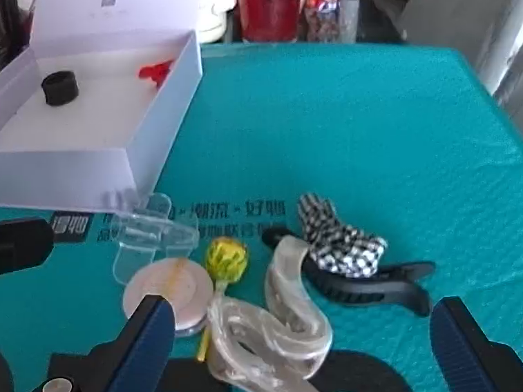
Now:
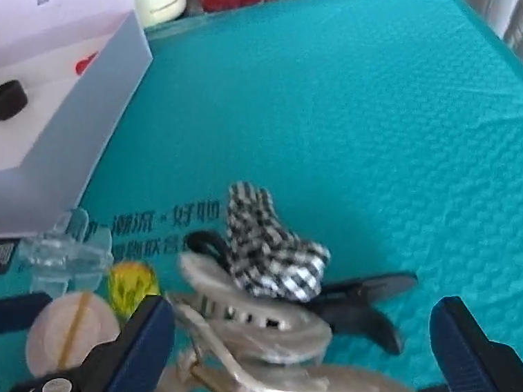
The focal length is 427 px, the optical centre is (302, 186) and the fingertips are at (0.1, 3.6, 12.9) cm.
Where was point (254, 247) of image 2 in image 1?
[336, 237]
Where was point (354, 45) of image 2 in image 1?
[381, 92]
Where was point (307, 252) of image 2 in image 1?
[374, 242]
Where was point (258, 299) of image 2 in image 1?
[333, 275]
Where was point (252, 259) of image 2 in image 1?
[334, 245]
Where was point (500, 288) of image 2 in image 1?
[491, 279]
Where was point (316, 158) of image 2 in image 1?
[356, 179]
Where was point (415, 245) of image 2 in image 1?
[432, 245]
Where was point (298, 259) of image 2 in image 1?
[368, 246]
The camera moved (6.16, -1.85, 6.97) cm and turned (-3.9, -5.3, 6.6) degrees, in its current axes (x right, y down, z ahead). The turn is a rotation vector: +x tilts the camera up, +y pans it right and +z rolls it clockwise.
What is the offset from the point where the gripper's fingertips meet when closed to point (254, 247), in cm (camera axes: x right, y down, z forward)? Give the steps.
Same point in image 1: (336, 237)
Lens distortion: small
Without the rotation = (336, 237) rotated by (3.9, 5.3, -6.6) degrees = (380, 202)
Disparity in x = 380 - 254 = 126 px
Pixels from centre = 380 - 302 = 78 px
Depth = (focal length · move right - pixels from centre · move ahead) / disparity = (427 · 6.16 - 78 · 6.97) / 126 = (2630.32 - 543.66) / 126 = 2086.66 / 126 = 16.6 cm
Right of the camera = (x - centre x) · depth / focal length = (254 - 302) · 16.6 / 427 = -1.9 cm
Down from the camera = (y - centre y) · depth / focal length = (247 - 186) · 16.6 / 427 = 2.4 cm
From the fingertips = (right, down, depth) - fingertips = (-1.9, 2.4, 16.6) - (0.1, 3.6, 12.9) = (-2.0, -1.2, 3.7) cm
Would closing now pinch that exact spot? no
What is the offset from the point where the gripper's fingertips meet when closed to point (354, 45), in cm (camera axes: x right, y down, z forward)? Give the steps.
Same point in image 1: (381, 92)
Lens distortion: small
Without the rotation = (381, 92) rotated by (3.9, 5.3, -6.6) degrees = (411, 48)
Disparity in x = 411 - 354 = 57 px
Pixels from centre = 411 - 302 = 109 px
Depth = (focal length · move right - pixels from centre · move ahead) / disparity = (427 · 6.16 - 109 · 6.97) / 57 = (2630.32 - 759.73) / 57 = 1870.59 / 57 = 32.8 cm
Right of the camera ≈ 4.2 cm
Down from the camera ≈ -11.4 cm
From the fingertips = (right, down, depth) - fingertips = (4.2, -11.4, 32.8) - (0.1, 3.6, 12.9) = (4.1, -15.0, 19.9) cm
Would closing now pinch that exact spot? no
